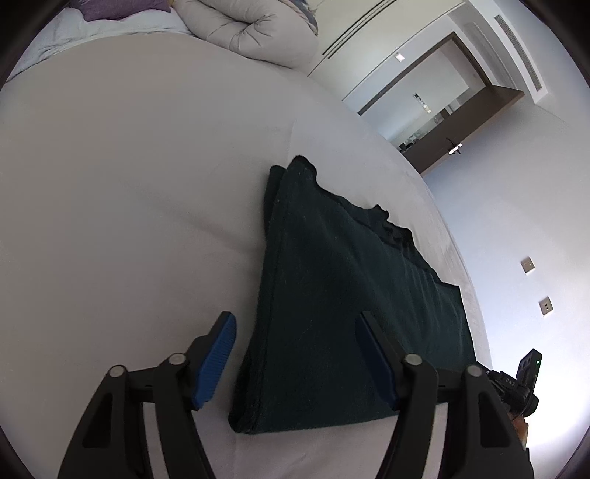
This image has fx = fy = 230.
**Checking: how far is the spot at x=307, y=234 from the spot at x=329, y=115? In centimeters, please.**
Roughly 57.8 centimeters in a straight line.

**Checking: how far is the spot at x=448, y=167 from the spot at x=138, y=132? In centimeters, please.**
Roughly 231.0 centimeters in a straight line.

**Checking: how far is the spot at x=123, y=182 from the spot at x=324, y=124? In centimeters, please.**
Roughly 50.9 centimeters in a straight line.

**Could you estimate how far the spot at x=329, y=115 is from the camera? In centimeters, please.**
That's 59.9 centimeters.

**If you measured from the camera, would the spot at x=448, y=167 or the spot at x=138, y=132 be closer?**
The spot at x=138, y=132 is closest.

